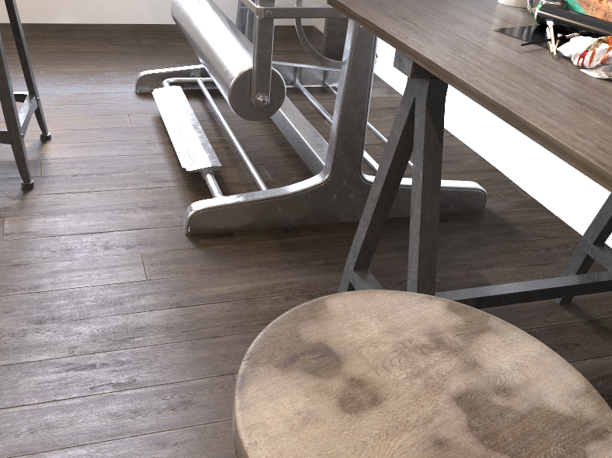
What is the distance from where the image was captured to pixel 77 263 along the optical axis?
1565mm

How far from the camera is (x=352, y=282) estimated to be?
133 cm

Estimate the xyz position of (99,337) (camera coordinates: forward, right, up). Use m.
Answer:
(1.36, -0.41, -0.21)

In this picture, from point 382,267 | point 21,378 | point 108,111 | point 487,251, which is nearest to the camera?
point 21,378

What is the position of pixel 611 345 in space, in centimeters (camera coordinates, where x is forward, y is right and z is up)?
(152, 65, -25)

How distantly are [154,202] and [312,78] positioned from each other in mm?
1169

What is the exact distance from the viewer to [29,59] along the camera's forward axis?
6.37 ft

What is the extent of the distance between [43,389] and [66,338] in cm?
14

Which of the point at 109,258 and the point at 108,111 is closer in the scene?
the point at 109,258

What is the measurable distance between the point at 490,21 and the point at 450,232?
2.61 ft

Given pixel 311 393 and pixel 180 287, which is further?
pixel 180 287

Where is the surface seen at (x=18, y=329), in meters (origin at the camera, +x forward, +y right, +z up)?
(1.36, -0.57, -0.20)

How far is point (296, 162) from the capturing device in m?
2.15

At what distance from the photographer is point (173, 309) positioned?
1464mm

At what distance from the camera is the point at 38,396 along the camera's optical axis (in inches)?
47.8

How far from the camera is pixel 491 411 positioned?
57 cm

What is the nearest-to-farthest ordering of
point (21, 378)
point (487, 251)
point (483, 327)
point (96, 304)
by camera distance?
point (483, 327)
point (21, 378)
point (96, 304)
point (487, 251)

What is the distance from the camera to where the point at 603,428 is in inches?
22.4

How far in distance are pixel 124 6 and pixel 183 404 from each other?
8.49ft

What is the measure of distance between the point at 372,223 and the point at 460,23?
37 centimetres

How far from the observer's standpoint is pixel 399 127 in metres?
1.09

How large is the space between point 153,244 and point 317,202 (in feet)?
1.43
